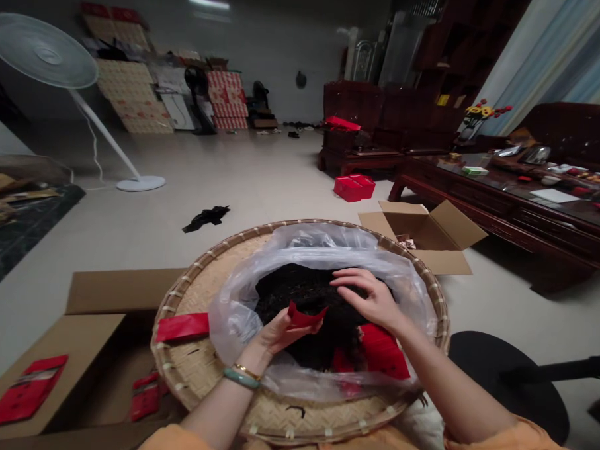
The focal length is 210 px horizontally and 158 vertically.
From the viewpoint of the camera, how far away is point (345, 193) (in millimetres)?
1809

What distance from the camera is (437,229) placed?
1.053 m

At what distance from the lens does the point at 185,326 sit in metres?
0.489

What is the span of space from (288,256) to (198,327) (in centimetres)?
28.9

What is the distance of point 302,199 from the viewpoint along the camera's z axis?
187.0cm

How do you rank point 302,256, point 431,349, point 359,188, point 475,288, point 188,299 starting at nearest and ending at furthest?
point 431,349, point 302,256, point 188,299, point 475,288, point 359,188

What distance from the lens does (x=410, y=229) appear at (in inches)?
52.07

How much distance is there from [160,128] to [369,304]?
5.425m

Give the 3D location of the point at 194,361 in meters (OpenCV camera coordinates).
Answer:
(-0.212, 0.372, 0.460)

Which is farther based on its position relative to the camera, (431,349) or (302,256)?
(302,256)

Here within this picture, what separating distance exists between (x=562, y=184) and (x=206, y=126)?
209.54 inches

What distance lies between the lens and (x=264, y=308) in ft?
1.586

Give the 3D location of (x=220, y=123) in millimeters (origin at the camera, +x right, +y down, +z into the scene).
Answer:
(-1661, -2901, 4719)

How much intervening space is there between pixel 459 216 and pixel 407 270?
2.411 ft

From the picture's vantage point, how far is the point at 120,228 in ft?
5.972

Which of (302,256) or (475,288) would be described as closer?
(302,256)

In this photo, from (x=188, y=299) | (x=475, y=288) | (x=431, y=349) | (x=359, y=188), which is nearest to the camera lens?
(x=431, y=349)

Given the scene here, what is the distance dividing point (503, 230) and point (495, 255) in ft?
0.842

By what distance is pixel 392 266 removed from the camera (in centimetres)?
50.9

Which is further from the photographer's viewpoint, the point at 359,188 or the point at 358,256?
the point at 359,188

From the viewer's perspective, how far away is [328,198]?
6.156ft

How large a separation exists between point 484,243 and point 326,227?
124.9 centimetres

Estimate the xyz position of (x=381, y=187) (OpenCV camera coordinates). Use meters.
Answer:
(0.847, -0.521, 2.041)
